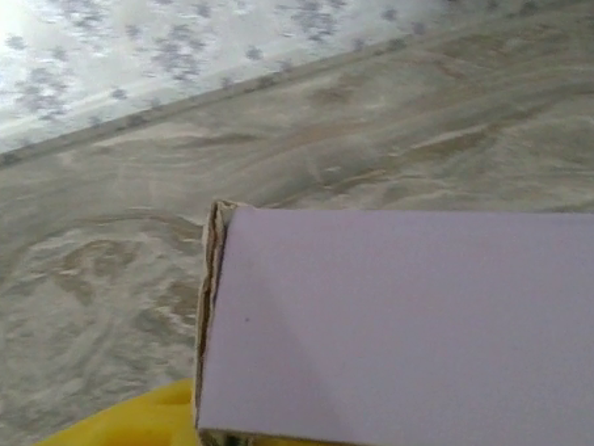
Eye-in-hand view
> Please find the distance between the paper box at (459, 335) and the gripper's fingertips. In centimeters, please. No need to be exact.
Looks like 5 cm.
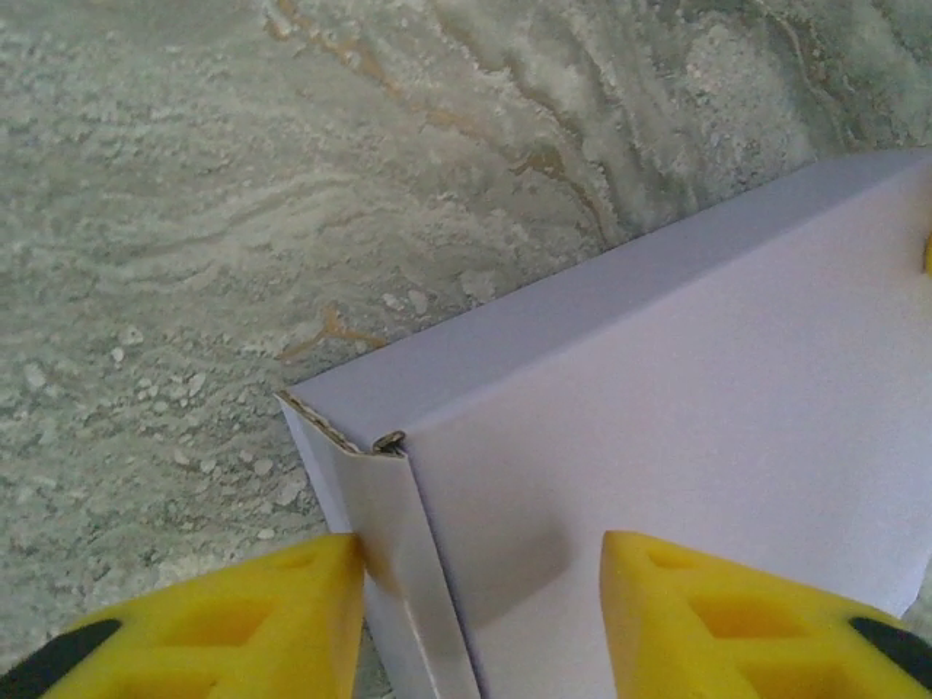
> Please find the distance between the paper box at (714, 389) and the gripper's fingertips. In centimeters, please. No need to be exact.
Looks like 6 cm.
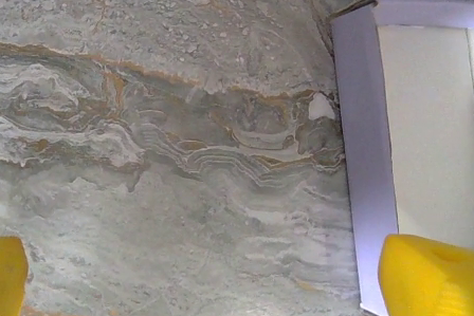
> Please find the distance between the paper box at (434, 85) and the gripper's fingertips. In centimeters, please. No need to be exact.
Looks like 29 cm.
